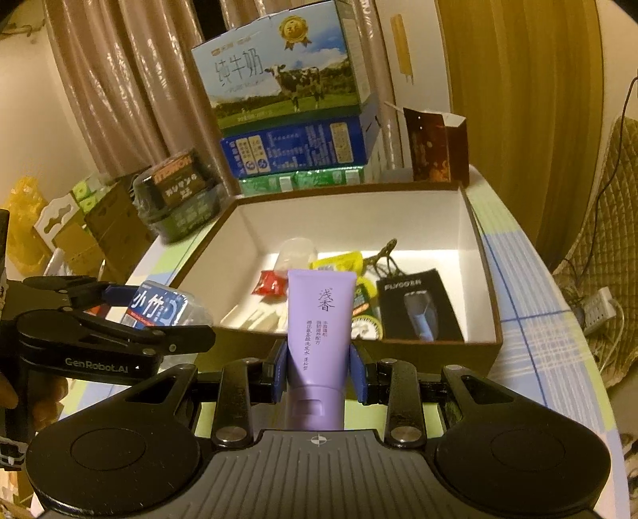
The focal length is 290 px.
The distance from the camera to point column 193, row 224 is 0.64 m.
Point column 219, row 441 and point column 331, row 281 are 0.08 m apart.
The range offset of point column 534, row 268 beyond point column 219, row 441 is 0.30 m.
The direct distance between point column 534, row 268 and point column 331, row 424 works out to 0.40 m.
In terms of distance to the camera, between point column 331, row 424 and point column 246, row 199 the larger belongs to point column 246, row 199.
